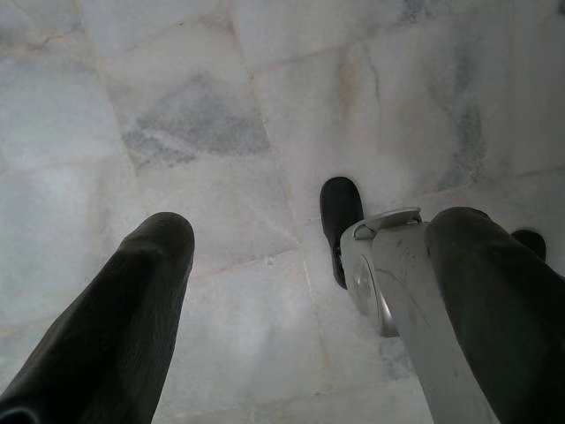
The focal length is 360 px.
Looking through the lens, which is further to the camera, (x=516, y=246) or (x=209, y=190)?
(x=209, y=190)

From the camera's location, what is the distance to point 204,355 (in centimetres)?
64.6

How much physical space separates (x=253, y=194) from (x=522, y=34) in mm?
505

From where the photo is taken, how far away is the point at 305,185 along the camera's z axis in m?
0.606

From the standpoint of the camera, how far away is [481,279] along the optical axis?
0.247 feet

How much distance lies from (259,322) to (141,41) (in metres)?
0.523

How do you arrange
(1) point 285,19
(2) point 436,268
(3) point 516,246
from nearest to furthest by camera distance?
1. (3) point 516,246
2. (2) point 436,268
3. (1) point 285,19

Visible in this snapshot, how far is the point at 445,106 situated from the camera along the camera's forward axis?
583 mm

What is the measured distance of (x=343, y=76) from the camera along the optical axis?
0.587 meters

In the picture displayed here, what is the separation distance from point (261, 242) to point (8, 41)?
553mm

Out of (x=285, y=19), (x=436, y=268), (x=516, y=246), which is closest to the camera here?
(x=516, y=246)

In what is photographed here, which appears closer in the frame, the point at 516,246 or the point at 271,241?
the point at 516,246

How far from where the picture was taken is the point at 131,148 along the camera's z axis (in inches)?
24.22

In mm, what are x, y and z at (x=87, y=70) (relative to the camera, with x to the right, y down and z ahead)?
(-337, -242, 607)

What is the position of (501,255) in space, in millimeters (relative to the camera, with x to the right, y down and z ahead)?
(46, 9, 75)

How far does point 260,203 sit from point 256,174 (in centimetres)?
5.0

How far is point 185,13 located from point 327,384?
68.3 centimetres

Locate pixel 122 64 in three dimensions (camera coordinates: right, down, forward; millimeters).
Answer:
(-276, -249, 602)

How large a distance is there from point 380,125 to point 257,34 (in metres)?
0.253

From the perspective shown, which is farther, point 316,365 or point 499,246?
point 316,365

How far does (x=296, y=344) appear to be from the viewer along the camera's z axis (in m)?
0.633

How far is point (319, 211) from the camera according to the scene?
60.8 centimetres

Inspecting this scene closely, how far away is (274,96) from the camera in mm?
594
